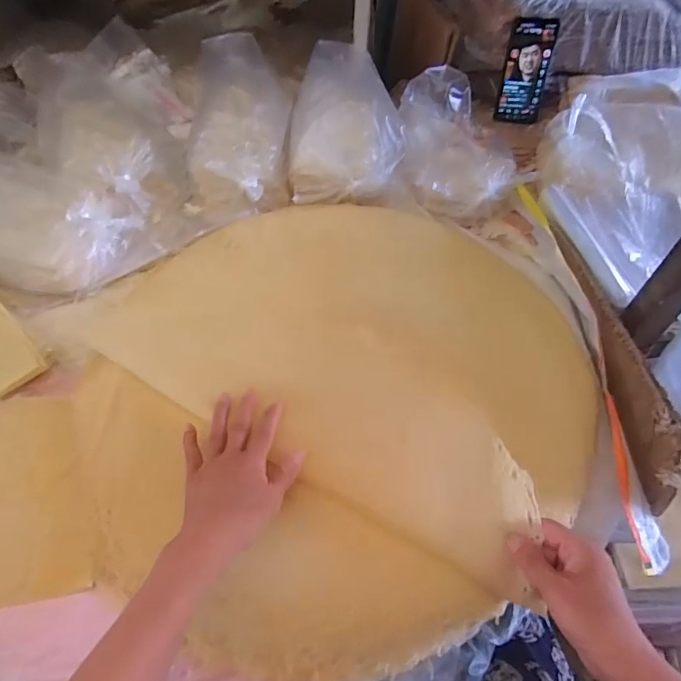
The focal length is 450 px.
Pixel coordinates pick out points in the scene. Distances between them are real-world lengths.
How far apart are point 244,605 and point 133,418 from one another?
220mm

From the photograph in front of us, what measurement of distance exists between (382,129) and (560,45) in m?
0.440

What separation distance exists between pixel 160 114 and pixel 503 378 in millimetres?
826

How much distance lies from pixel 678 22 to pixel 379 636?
109.4 cm

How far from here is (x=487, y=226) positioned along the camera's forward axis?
2.325 ft

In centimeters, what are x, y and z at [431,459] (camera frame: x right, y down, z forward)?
(8.9, 11.6, 44.0)

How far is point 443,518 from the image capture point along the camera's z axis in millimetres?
418

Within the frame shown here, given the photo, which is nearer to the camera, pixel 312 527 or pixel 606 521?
pixel 312 527

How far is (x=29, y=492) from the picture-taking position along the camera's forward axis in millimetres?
427

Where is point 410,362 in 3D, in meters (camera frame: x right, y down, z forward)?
(0.079, 0.025, 0.507)

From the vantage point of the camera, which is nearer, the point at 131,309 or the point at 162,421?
the point at 162,421

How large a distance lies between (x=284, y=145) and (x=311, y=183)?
0.093 m

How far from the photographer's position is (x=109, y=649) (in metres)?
0.296

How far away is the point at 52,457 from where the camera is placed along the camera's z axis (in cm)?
45.1

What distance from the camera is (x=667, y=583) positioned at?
59.1cm

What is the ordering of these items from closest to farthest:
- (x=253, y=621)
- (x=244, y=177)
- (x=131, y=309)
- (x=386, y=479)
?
(x=253, y=621) < (x=386, y=479) < (x=131, y=309) < (x=244, y=177)

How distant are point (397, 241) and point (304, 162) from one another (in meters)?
0.186

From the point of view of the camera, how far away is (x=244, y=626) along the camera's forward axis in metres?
0.382

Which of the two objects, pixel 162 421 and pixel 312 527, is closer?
pixel 312 527

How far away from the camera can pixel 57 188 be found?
2.018 feet

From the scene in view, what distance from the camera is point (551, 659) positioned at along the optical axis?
0.435 m

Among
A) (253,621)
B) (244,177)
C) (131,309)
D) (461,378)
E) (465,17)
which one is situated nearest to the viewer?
(253,621)

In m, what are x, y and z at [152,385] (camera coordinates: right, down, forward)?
(-0.210, 0.050, 0.501)
